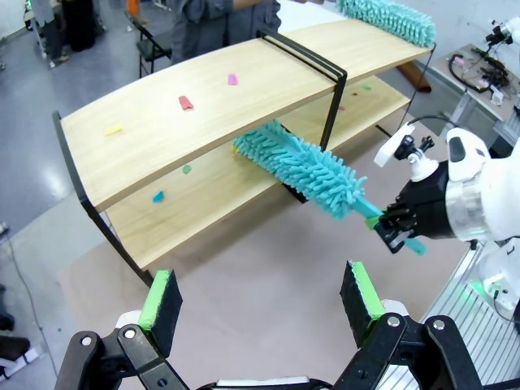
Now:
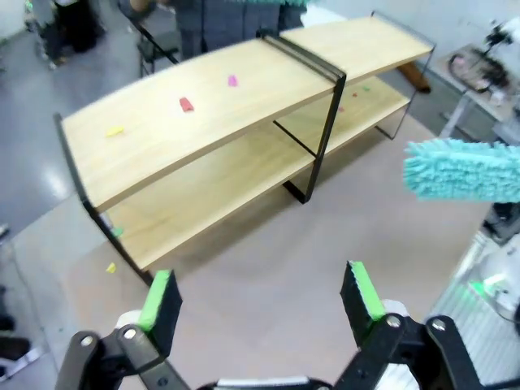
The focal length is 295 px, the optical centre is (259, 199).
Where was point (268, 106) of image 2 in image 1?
[269, 105]
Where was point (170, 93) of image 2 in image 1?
[169, 92]
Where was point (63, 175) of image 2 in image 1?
[62, 174]
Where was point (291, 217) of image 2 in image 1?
[291, 216]
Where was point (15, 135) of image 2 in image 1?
[14, 134]
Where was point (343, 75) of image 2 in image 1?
[344, 73]
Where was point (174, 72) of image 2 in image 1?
[173, 71]
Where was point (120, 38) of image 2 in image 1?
[119, 37]
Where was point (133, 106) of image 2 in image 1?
[132, 105]
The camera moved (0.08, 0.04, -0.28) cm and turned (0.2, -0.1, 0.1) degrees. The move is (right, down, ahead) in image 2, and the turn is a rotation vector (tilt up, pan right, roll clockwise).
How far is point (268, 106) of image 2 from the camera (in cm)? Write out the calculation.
In image 1: (269, 105)
Lens distortion: small
With the camera's turn undone = (269, 105) rotated by (-0.2, 0.1, -0.1) degrees = (269, 106)
Parallax in x = 269 - 268 = 1 px, too small to triangulate
Depth by eye ≈ 39.3 cm
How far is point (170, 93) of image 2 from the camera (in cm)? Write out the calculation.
In image 1: (169, 92)
Lens distortion: too large to triangulate
Depth by eye ≈ 40.4 cm
